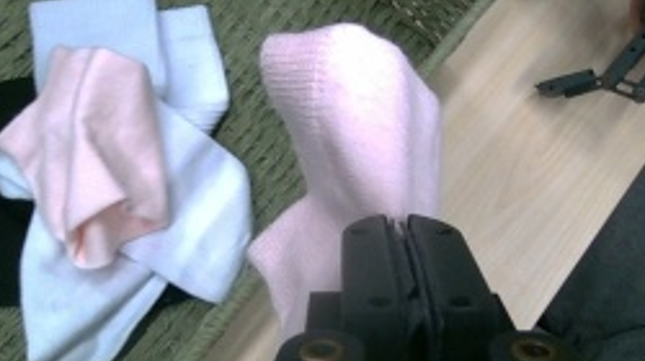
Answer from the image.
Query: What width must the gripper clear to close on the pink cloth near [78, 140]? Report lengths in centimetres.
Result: 7.3 centimeters
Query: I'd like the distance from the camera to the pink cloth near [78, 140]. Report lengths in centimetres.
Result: 26.5 centimeters
